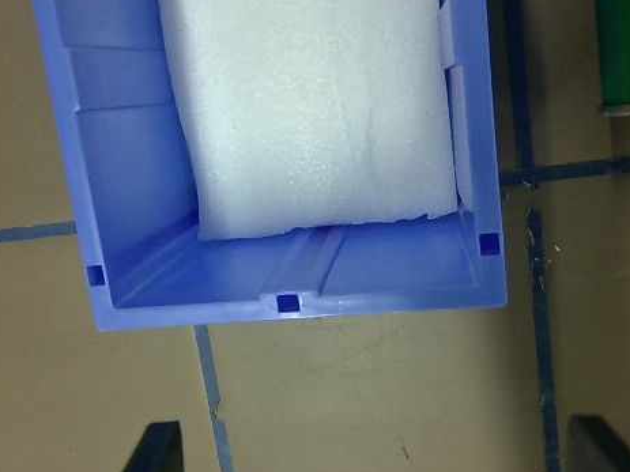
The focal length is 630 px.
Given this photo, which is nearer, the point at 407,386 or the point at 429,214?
the point at 429,214

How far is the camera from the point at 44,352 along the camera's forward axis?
1.615 feet

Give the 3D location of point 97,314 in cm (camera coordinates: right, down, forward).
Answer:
(-10.9, 3.9, 31.8)

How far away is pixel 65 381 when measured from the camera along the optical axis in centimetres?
49.6

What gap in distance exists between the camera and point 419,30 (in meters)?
0.36

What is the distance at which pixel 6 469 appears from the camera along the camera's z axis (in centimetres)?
52.6

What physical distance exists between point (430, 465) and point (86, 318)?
0.28 metres

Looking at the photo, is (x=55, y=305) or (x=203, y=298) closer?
(x=203, y=298)

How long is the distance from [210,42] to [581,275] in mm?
281

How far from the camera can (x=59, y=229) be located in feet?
1.52

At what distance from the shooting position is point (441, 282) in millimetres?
297

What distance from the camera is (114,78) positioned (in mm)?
333

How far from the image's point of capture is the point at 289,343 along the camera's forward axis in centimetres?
45.9

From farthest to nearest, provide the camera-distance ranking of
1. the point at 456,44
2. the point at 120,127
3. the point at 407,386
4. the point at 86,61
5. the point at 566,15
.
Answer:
1. the point at 407,386
2. the point at 566,15
3. the point at 120,127
4. the point at 86,61
5. the point at 456,44

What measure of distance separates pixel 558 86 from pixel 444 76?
78 mm

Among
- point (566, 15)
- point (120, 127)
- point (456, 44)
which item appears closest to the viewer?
point (456, 44)

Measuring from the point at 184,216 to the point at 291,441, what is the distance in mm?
193

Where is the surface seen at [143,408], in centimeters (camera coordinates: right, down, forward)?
(-13.1, 13.2, 49.1)

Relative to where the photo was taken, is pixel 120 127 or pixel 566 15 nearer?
pixel 120 127

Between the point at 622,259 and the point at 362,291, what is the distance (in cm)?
20.7

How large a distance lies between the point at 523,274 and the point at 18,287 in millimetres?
368

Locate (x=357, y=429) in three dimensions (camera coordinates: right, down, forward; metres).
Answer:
(0.031, 0.141, 0.467)

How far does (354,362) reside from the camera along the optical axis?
0.45 m
